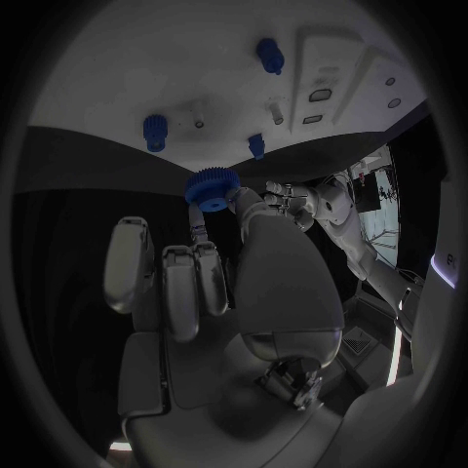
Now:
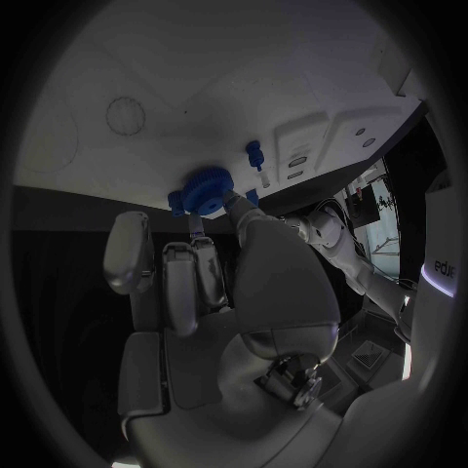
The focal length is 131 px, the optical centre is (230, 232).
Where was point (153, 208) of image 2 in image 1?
[128, 147]
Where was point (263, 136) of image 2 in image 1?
[283, 36]
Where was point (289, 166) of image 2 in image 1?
[309, 98]
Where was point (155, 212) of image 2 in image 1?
[131, 155]
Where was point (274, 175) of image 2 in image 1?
[287, 113]
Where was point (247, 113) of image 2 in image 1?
out of view
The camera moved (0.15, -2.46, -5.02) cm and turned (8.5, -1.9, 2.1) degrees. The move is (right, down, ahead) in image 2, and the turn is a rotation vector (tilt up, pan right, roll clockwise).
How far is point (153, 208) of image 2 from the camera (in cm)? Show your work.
In image 1: (128, 147)
Lens distortion: too large to triangulate
Estimated depth ≈ 16.8 cm
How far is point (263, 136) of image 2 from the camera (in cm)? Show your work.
In image 1: (283, 36)
Lens distortion: too large to triangulate
Estimated depth ≈ 10.6 cm
